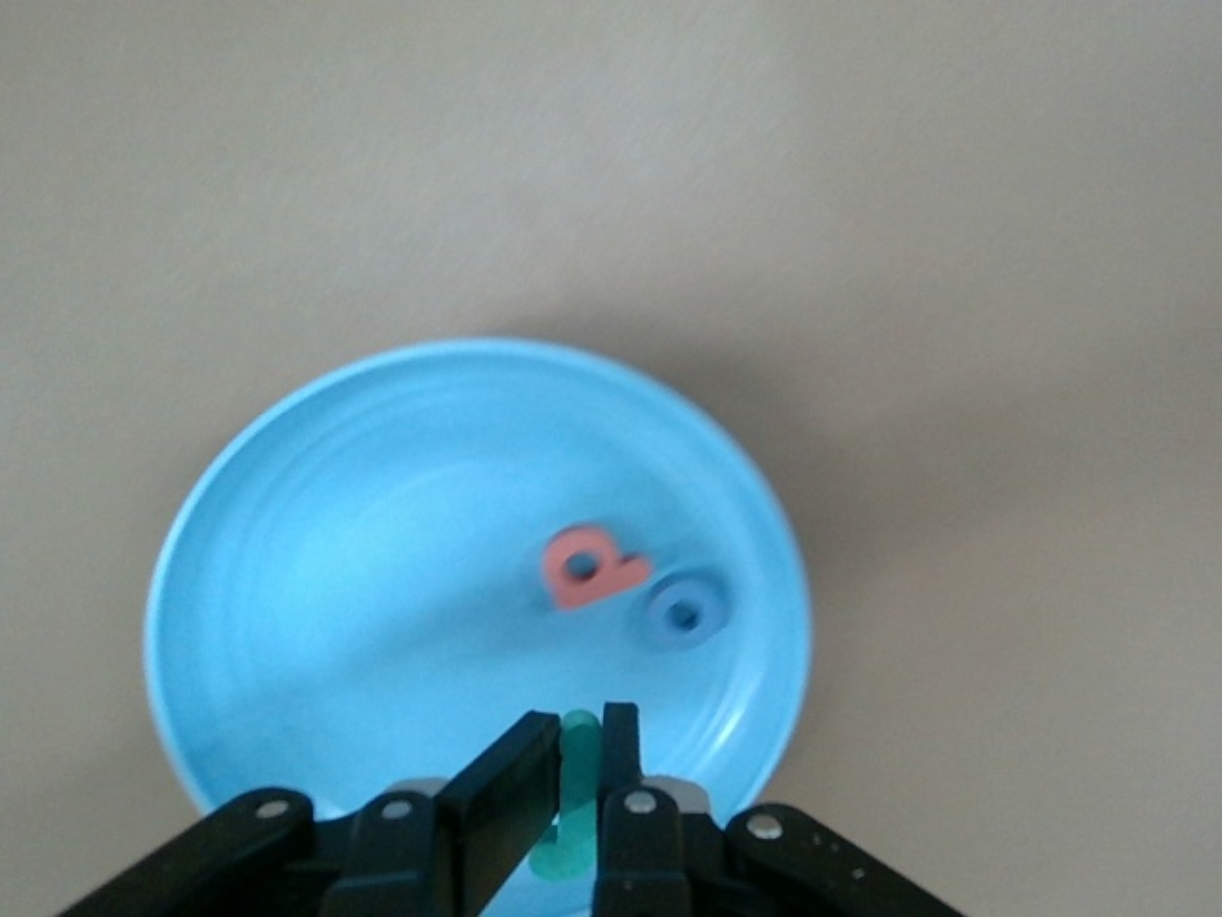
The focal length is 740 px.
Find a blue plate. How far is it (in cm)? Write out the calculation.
Position in the image: (358, 616)
Edge pixels: (153, 577), (803, 580)
Span in pixels = sqrt((803 - 153)^2 + (580 - 577)^2) = 650 px
True span ≈ 18.8 cm
Distance = focal length * true span / span in pixels = 740 * 18.8 / 650 = 21.4 cm
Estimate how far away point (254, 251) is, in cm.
21.5
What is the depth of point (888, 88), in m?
0.223
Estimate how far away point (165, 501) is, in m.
0.229
